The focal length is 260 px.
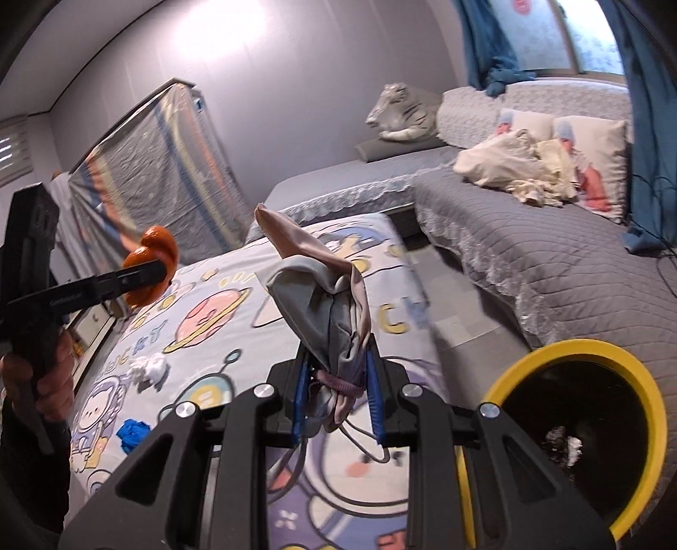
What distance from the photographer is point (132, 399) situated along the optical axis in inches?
11.92

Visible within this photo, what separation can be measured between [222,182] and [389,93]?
1.410m

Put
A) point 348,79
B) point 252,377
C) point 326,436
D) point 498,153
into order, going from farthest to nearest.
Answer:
point 348,79 → point 498,153 → point 252,377 → point 326,436

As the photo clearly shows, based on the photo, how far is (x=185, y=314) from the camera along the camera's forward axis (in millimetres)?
487

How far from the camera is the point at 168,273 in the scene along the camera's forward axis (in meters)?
0.186

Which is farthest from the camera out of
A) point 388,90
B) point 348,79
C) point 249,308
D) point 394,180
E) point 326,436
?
point 348,79

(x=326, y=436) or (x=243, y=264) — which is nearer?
(x=326, y=436)

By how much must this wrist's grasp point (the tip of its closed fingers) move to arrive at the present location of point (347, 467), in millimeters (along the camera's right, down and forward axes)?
(6, 125, 45)

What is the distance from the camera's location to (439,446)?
0.052 meters

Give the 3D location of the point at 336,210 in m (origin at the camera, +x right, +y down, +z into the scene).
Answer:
(-0.013, -0.341, 1.349)

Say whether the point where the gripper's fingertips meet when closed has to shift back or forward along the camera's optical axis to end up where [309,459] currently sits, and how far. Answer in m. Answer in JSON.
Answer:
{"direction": "forward", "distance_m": 0.058}

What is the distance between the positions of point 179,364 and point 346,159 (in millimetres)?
2134

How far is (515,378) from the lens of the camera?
8.38 inches

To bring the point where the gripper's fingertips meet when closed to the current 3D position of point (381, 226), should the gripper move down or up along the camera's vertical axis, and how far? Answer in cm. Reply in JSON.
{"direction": "up", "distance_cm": 14.4}

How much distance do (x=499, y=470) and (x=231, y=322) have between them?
436 millimetres

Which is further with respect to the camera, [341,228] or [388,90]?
[388,90]

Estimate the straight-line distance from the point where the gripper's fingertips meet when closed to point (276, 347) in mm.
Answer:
223

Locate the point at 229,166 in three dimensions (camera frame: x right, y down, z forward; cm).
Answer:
(-96.5, -97.2, 202.5)

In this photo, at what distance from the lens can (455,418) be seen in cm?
6.8

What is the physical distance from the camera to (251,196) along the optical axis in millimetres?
2206

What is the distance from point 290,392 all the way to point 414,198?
4.513 ft

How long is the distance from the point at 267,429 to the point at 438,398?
54 mm

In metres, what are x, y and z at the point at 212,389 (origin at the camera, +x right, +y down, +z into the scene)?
(-0.168, 0.152, 0.292)

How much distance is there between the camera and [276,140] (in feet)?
6.459

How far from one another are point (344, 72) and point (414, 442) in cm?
239.9

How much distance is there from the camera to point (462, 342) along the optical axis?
863 millimetres

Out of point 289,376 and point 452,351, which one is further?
point 452,351
